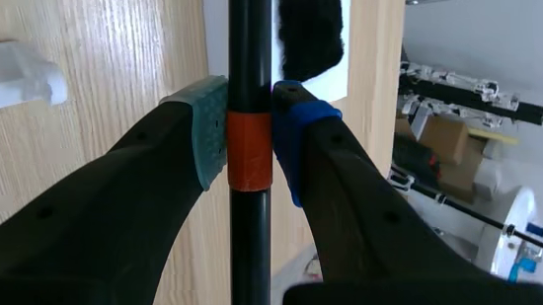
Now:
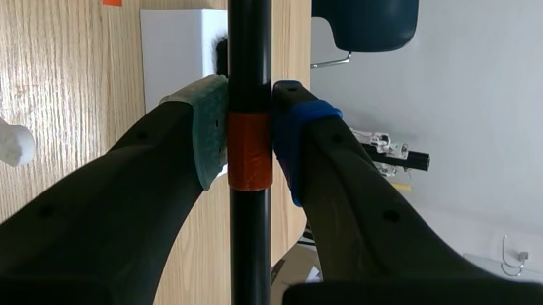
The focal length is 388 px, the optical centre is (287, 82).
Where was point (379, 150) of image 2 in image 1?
[484, 98]
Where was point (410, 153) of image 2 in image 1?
[521, 104]
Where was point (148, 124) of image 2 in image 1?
on the gripper
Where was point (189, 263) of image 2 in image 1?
hidden
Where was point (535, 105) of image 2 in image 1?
out of view
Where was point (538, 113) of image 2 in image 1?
out of view
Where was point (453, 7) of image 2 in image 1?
out of view
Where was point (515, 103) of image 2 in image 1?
out of view
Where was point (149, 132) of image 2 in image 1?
on the gripper
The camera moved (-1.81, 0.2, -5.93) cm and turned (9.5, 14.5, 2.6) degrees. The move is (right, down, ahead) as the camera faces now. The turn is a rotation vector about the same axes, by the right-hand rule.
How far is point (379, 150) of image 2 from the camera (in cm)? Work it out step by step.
Same point in image 1: (484, 98)
Lens distortion: small
With the camera's turn undone = (484, 98) rotated by (-9.5, -14.5, -2.6) degrees = (377, 153)
Parallax in y = 153 - 150 = 3 px, too small to triangulate
Depth ≈ 185.0 cm
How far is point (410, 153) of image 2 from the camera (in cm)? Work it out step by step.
Same point in image 1: (521, 104)
Lens distortion: small
With the camera's turn undone = (521, 104) rotated by (-9.5, -14.5, -2.6) degrees = (408, 156)
Parallax in y = 156 - 153 = 3 px, too small to triangulate
Depth ≈ 183.6 cm
